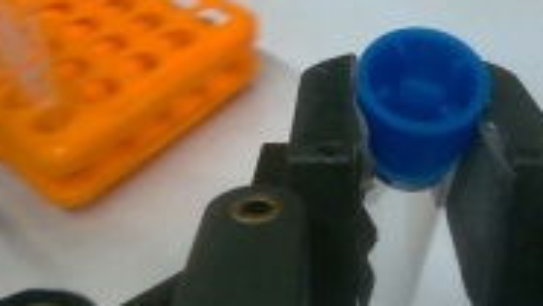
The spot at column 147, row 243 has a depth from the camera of 0.289 m.
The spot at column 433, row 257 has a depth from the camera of 0.269 m.
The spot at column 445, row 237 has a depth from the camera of 0.275 m.
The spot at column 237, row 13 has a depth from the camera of 0.314 m.
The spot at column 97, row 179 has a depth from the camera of 0.289 m.
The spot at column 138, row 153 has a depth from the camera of 0.300 m.
